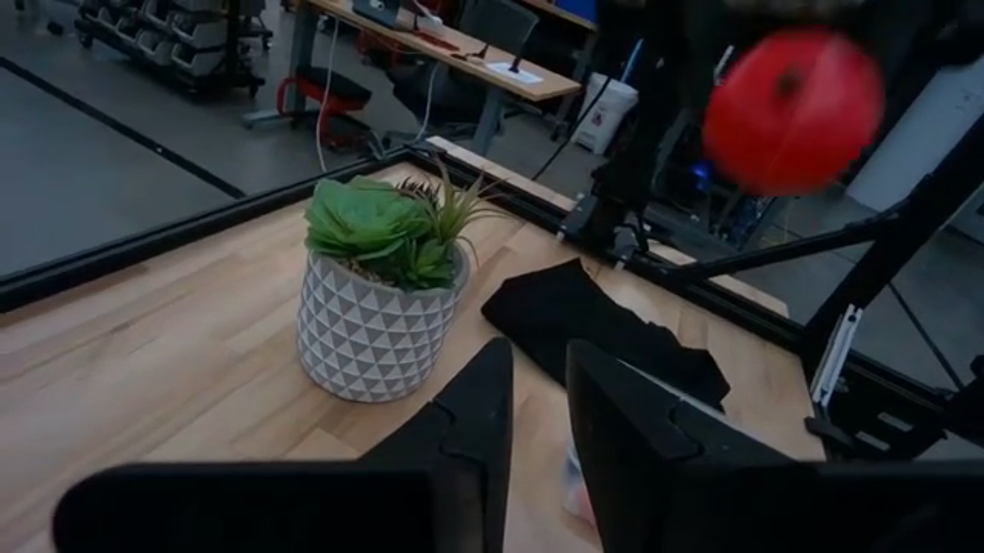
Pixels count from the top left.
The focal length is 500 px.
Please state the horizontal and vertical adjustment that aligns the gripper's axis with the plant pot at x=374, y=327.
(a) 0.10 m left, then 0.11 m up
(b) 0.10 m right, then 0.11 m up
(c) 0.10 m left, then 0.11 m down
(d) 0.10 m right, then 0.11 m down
c
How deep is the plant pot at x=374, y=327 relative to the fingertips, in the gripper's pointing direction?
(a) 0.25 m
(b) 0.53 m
a
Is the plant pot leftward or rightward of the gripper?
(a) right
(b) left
b
